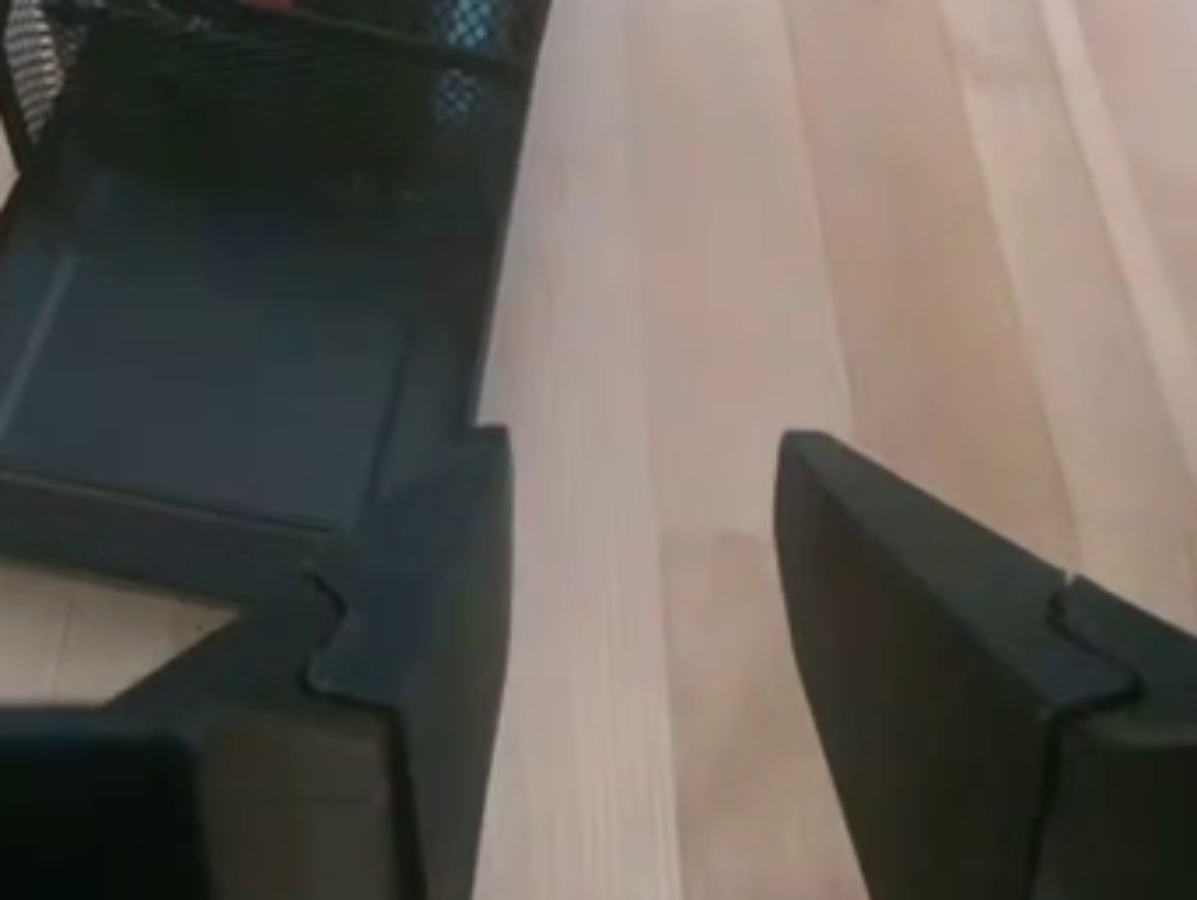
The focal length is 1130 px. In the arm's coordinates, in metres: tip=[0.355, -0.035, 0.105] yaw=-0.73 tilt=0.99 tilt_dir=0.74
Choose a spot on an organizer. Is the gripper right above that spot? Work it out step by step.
Organizer: at (229, 155)
Going straight down, the gripper lands at: (496, 792)
Gap right in the picture: about -0.065 m
Gap up in the picture: about 0.130 m
Picture right, in the arm's axes = (cos(yaw), sin(yaw)) = (cos(-0.73), sin(-0.73)) = (0.745, -0.667)
Picture up, in the arm's axes = (-sin(yaw), cos(yaw)) = (0.667, 0.745)
Move = gap right * picture right + gap up * picture up = -0.065 * (0.745, -0.667) + 0.130 * (0.667, 0.745) = (0.038, 0.140) m
New position = tip + move = (0.355, -0.035) + (0.038, 0.140) = (0.393, 0.105) m
Distance to move = sqrt(0.038^2 + 0.140^2) = 0.145 m
Lined up (within 0.02 m)? 0.145 >= 0.02, so no
